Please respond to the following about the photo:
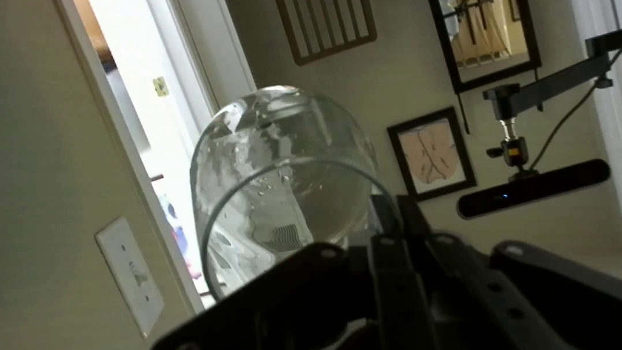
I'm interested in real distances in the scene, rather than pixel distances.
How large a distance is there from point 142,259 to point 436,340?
1.454ft

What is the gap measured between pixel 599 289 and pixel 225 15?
4.622 ft

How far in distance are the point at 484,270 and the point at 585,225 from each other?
2037 mm

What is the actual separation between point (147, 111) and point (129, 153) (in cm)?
93.6

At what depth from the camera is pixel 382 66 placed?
1800 mm

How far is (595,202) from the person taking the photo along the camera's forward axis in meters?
1.761

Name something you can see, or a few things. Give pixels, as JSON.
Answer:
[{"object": "glass cup", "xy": [285, 129]}]

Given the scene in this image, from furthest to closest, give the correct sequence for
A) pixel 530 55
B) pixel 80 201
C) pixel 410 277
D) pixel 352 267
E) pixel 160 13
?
pixel 530 55, pixel 160 13, pixel 80 201, pixel 352 267, pixel 410 277

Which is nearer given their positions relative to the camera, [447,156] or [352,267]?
[352,267]

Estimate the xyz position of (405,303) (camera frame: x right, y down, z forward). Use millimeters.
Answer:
(20, 28, 92)

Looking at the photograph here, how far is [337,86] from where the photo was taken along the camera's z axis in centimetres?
185.2

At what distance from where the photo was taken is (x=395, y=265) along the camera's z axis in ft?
0.359

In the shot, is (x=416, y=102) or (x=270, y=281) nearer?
(x=270, y=281)

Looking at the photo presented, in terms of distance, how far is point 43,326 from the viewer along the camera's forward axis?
0.308 m

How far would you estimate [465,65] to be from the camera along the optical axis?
1.776 m

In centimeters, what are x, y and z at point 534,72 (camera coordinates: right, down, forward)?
(93.1, -42.5, 174.6)

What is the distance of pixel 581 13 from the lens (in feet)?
5.330

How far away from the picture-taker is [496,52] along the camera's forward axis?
5.746 ft
